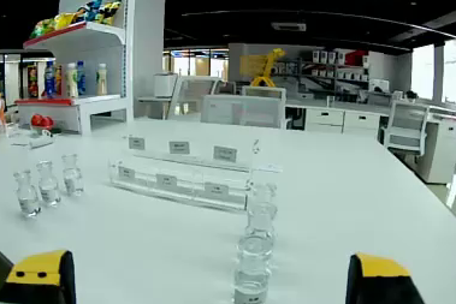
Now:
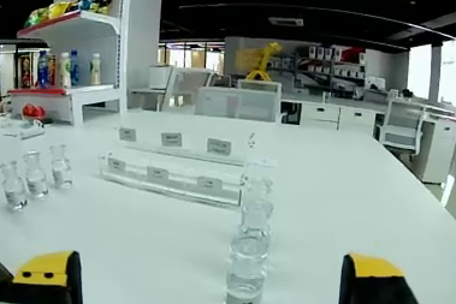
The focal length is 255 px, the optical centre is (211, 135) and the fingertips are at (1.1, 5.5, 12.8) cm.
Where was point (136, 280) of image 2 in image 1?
[147, 281]
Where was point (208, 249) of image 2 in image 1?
[216, 252]
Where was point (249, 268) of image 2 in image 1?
[255, 265]
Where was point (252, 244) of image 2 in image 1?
[257, 243]
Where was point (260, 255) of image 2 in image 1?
[265, 252]
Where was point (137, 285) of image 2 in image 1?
[148, 285]
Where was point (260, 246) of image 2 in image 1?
[265, 245]
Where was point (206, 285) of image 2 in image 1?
[213, 285]
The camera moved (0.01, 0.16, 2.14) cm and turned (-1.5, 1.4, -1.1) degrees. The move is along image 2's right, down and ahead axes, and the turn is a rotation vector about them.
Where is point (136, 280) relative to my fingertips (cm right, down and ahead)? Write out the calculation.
Match in image 1: (147, 281)
Lens distortion: too large to triangulate
Depth ≈ 27.3 cm
Right of the camera ≈ -9.4 cm
Down from the camera ≈ 18.3 cm
Offset = (right, down, depth) - fingertips = (-9.4, 18.3, 27.3) - (1.1, 5.5, 12.8) = (-10.5, 12.8, 14.5) cm
Would the fingertips close on that exact spot? no
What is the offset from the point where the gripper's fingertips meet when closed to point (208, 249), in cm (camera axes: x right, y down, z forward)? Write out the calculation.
Match in image 1: (216, 252)
Lens distortion: small
With the camera's turn undone = (216, 252) rotated by (1.5, -1.4, 1.1) degrees = (208, 244)
Disparity in y = 244 - 249 = -5 px, too small to triangulate
Depth ≈ 34.9 cm
Right of the camera ≈ -0.4 cm
Down from the camera ≈ 16.8 cm
Offset = (right, down, depth) - fingertips = (-0.4, 16.8, 34.9) - (1.1, 5.5, 12.8) = (-1.5, 11.3, 22.1) cm
Would the fingertips close on that exact spot? no
